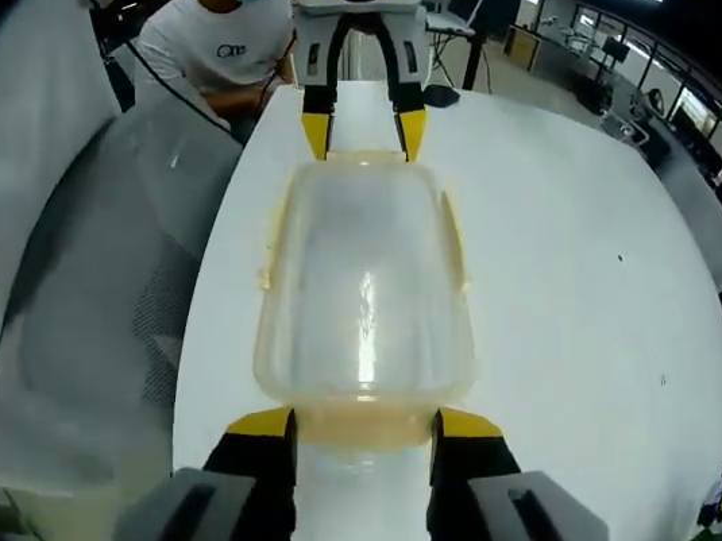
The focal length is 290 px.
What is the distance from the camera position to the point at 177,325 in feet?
0.893

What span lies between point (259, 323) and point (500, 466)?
230mm

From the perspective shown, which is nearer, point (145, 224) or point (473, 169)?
point (145, 224)

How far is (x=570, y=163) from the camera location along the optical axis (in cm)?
43.7

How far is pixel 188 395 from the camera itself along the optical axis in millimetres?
210

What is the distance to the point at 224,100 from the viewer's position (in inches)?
21.68

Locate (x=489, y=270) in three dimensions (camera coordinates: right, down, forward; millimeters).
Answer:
(142, 0, 293)

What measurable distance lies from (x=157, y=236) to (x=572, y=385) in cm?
49.4

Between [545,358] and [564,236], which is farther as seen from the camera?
[564,236]

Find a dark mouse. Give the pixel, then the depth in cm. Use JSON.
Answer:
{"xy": [440, 95], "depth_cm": 48.4}

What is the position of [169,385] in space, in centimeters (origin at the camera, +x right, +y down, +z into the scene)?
(-19.6, 11.8, 22.6)

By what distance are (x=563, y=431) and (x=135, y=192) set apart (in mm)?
527

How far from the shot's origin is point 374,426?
113 millimetres

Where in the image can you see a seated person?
(231,35)

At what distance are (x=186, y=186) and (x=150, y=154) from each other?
0.072 m

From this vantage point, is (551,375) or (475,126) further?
(475,126)

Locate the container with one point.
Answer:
(363, 285)

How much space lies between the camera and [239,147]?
1.353 ft

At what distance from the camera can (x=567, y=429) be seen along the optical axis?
0.651 ft

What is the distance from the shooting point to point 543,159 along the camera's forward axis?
16.82 inches
